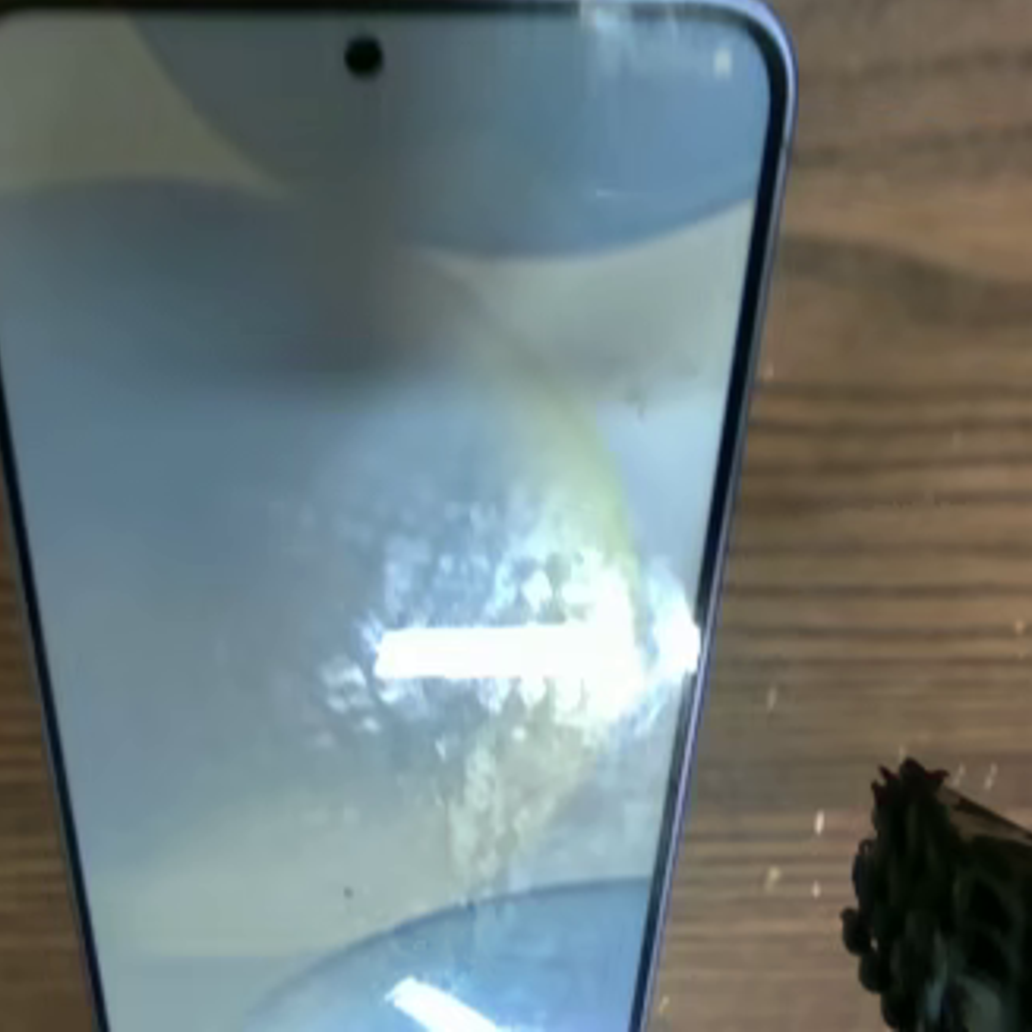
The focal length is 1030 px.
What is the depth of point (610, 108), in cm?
9.0
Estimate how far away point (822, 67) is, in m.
0.097
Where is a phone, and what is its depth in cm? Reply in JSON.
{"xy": [370, 225], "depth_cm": 9.5}
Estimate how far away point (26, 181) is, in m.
0.093
